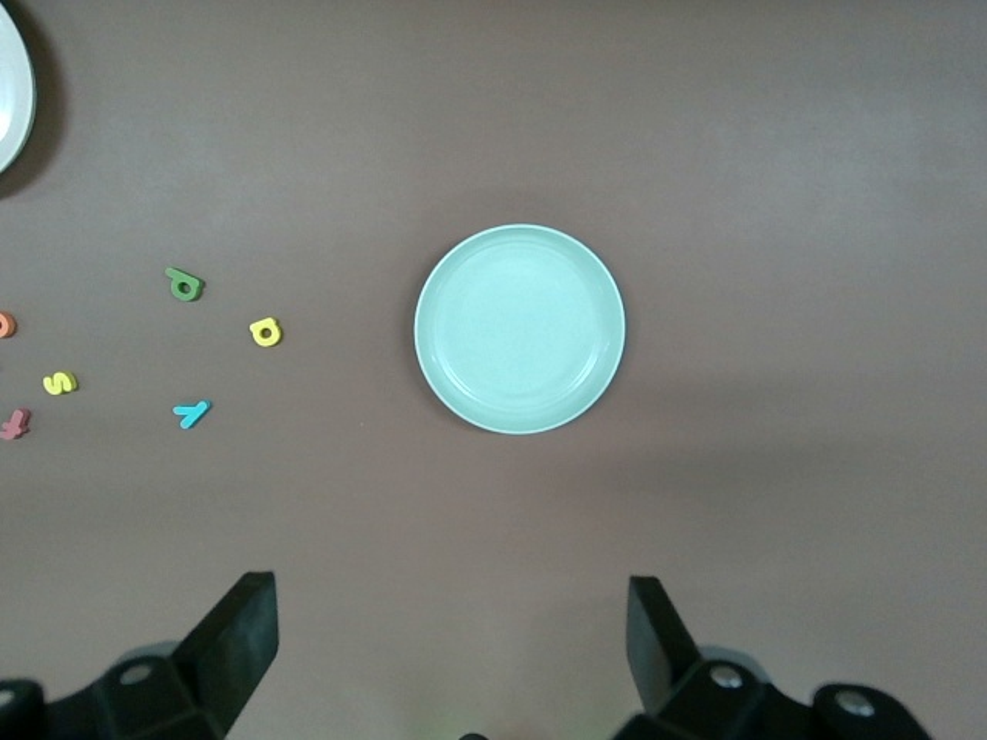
Prompt: If the end effector travels 30 cm straight along where it's pointed, does it stop short of the round pale mint-green plate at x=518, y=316?
Response: Yes

Prompt: lateral offset of the round pale mint-green plate from the end effector's fingertips.
Response: 3.6 cm to the right

